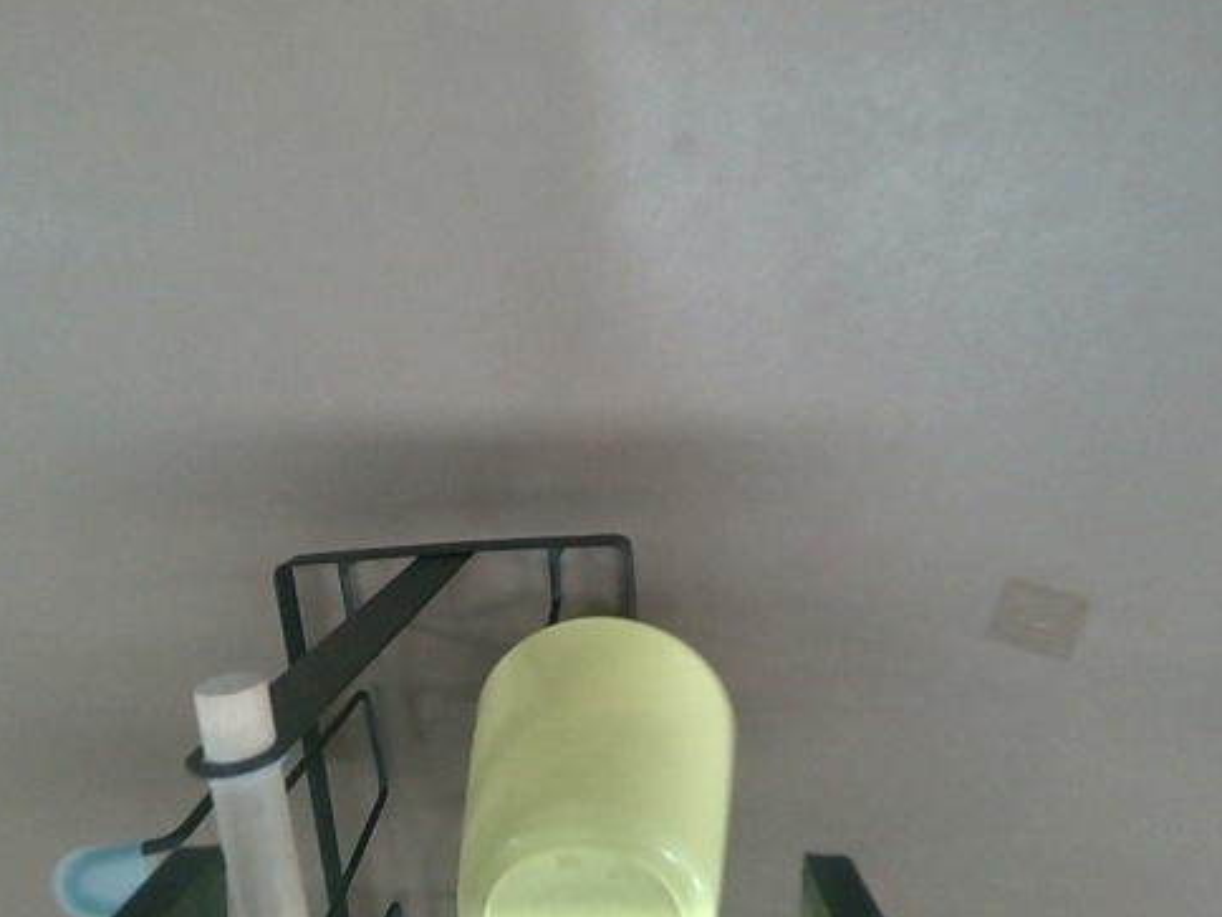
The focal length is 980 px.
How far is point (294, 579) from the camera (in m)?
0.367
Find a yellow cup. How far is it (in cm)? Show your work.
Pixel: (599, 766)
Opposite edges: (468, 806), (727, 833)
Size in the image = √((727 - 468)² + (833 - 806)²) = 260 px
Actual size ≈ 5.4 cm
Distance = focal length × actual size / size in the image = 980 × 5.4 / 260 = 20.4 cm
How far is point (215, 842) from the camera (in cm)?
38.9
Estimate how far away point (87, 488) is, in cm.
37.1
